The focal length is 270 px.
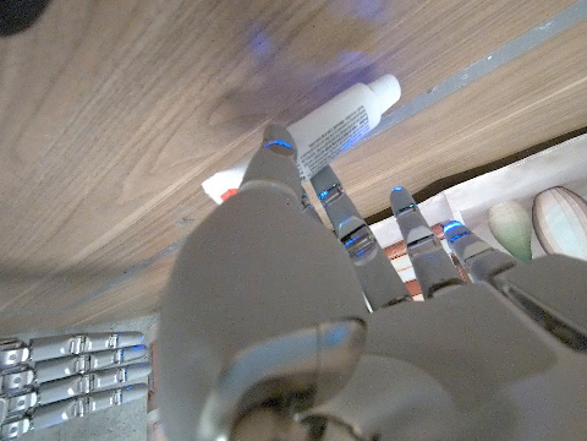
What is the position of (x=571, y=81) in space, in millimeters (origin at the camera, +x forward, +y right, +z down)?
(217, 250, -115)

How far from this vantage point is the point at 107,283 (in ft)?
1.56

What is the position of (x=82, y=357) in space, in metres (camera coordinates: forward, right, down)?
(0.324, -0.227, 0.138)

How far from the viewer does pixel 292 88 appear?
0.18 metres

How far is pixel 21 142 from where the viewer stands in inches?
7.27

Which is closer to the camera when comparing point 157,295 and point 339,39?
point 339,39

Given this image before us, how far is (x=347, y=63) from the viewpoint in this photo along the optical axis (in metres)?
0.17

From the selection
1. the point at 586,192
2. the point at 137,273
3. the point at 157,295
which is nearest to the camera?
the point at 586,192

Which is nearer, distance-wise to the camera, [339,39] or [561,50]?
[339,39]

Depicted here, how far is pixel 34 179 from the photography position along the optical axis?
21.6 centimetres

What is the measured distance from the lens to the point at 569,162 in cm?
29.5

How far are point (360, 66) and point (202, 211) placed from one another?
0.690 feet

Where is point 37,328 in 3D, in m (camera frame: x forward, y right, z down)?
(0.672, -0.558, 0.223)

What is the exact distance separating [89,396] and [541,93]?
1.763 ft

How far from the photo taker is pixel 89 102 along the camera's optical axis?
0.545 ft

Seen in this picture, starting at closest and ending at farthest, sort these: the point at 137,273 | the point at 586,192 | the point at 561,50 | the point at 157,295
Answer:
the point at 561,50, the point at 586,192, the point at 137,273, the point at 157,295

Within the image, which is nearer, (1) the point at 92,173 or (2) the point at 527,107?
(1) the point at 92,173

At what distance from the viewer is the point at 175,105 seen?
0.18m

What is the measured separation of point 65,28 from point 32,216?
0.19 m

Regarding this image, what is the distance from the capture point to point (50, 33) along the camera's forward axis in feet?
0.44

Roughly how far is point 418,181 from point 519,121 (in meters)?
0.12

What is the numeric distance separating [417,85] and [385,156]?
0.296 ft

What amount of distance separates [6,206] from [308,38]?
25.4 centimetres
